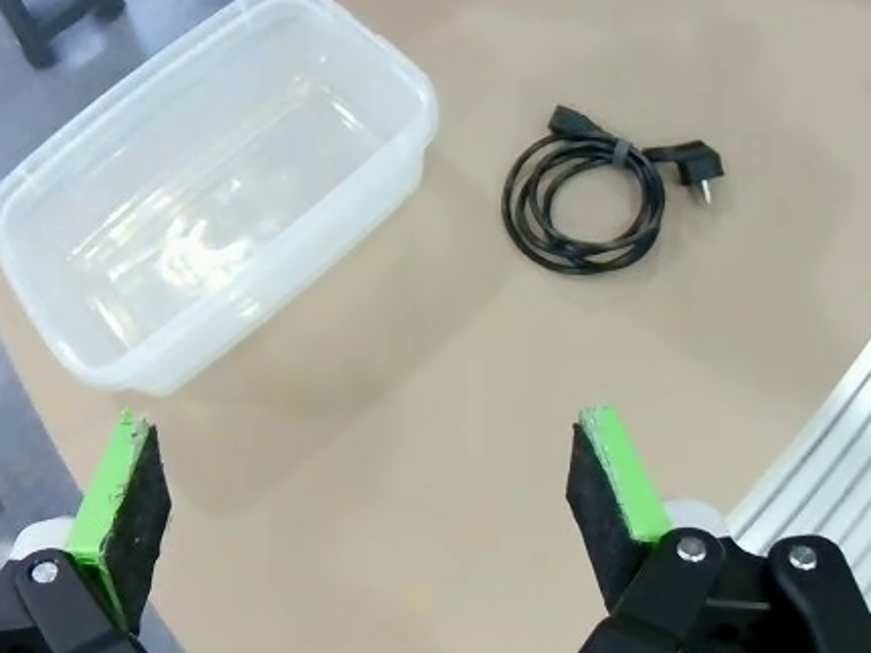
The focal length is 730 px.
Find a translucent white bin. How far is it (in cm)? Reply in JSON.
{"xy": [233, 168], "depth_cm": 64.2}
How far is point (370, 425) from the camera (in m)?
0.534
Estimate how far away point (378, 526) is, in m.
0.500
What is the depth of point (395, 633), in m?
0.463
